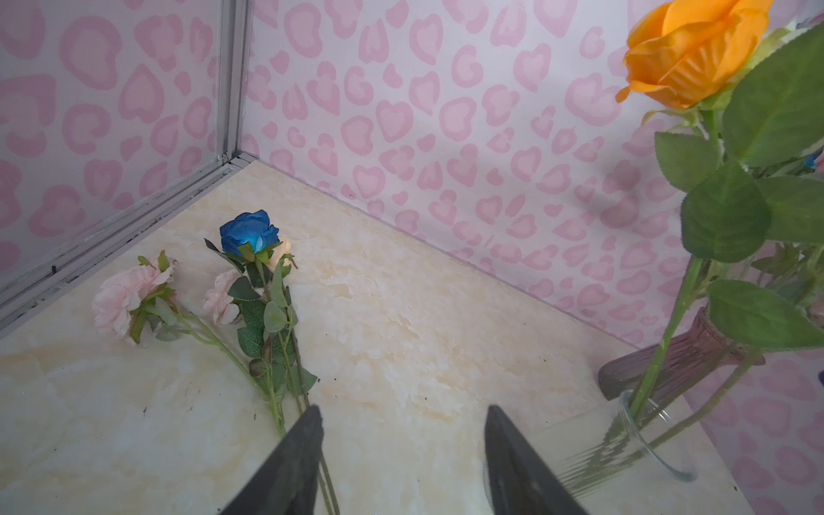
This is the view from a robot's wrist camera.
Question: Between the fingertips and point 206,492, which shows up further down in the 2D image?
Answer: In the 2D image, point 206,492 appears further down.

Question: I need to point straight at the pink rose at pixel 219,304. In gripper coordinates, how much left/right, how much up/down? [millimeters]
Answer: It's 206mm left and 107mm down.

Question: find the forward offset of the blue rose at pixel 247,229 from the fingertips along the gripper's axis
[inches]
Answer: Looks like 10.5in.

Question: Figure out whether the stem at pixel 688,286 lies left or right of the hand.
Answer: Right.

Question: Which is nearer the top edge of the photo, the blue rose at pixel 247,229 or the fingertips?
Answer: The blue rose at pixel 247,229 is nearer the top of the photo than the fingertips.

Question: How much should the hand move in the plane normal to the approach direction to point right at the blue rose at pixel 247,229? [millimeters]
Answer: Move 181mm left and 41mm down.

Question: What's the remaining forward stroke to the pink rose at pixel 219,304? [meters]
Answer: About 0.216m.

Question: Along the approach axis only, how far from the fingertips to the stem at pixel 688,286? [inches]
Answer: 4.2in from the fingertips.

